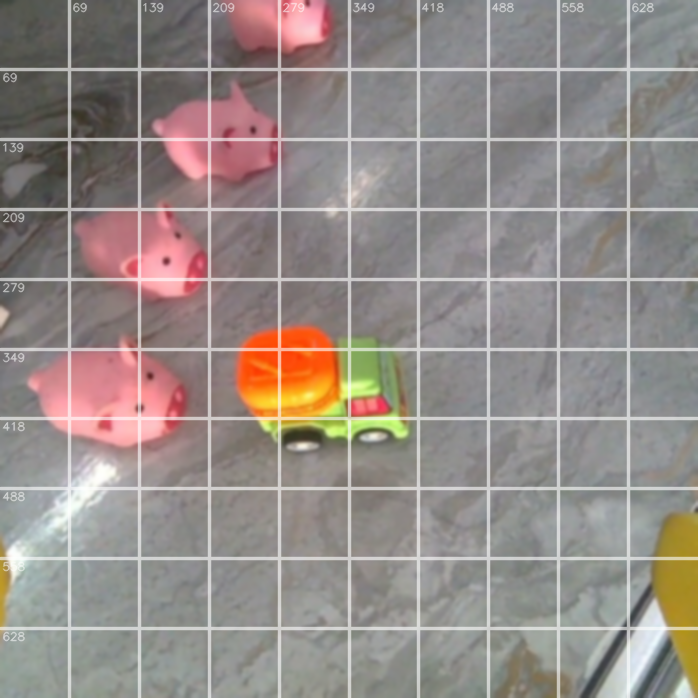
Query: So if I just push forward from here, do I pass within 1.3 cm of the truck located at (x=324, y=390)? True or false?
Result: False.
